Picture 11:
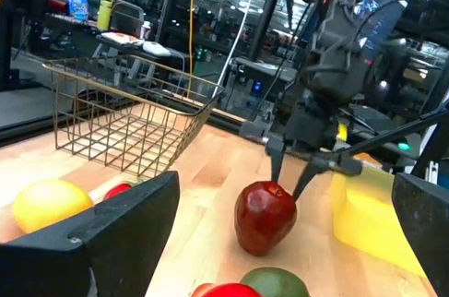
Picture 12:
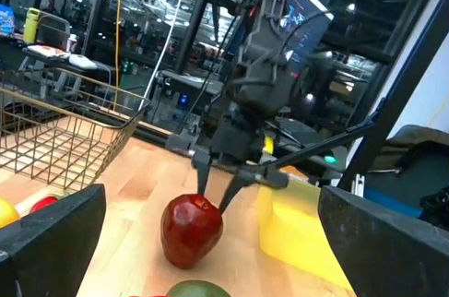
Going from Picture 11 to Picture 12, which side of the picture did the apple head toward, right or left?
left
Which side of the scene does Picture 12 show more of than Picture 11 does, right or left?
right
